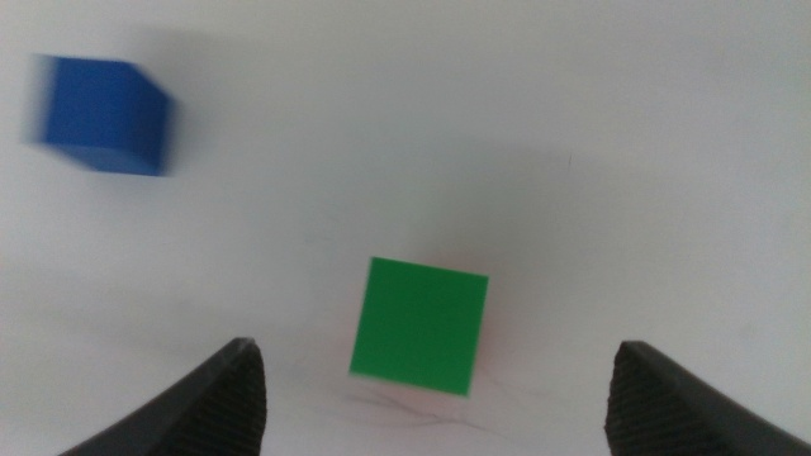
Q1. Give your best guess for how wide the blue cube at (104, 117) is. Tell me briefly.
A1. Measured across, the blue cube at (104, 117) comes to 7.4 cm.

Q2. I'd like to know the width of the green cube at (418, 326). Use a full sentence.
A2. A gripper closing on the green cube at (418, 326) needs an opening of about 5.1 cm.

Q3. Which of the green cube at (418, 326) and the blue cube at (104, 117) is the camera farther from? Use a full sentence.
A3. Of the green cube at (418, 326) and the blue cube at (104, 117), the one farther from the camera is the blue cube.

